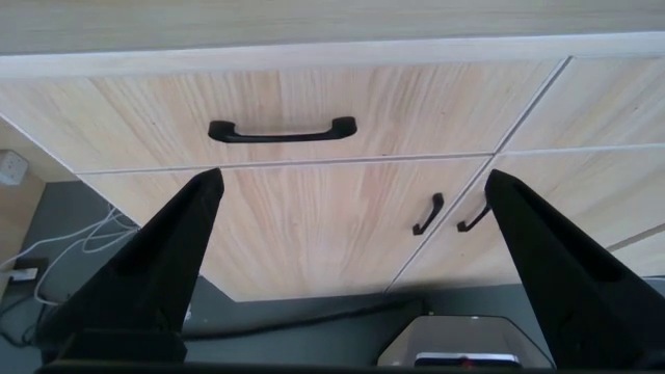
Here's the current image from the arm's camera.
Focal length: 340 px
The z-distance from the camera to the spot at pixel (257,317) is 0.954 meters.
Straight-line distance, the spot at pixel (408,129) to the spot at pixel (89,194): 1.152 meters.
The z-distance from the camera to the spot at pixel (583,172) is 0.422 meters.
Relative to the spot at pixel (378,19), the spot at pixel (408,129) is further back by 0.081 meters.
The estimated depth of the spot at pixel (330,317) from the camera is 0.963 meters.
From the viewpoint of this photo, the spot at pixel (127,191) is 0.383 meters away.
A string stretched from the spot at pixel (127,191) to the spot at pixel (330,317) would measure 0.713 meters.
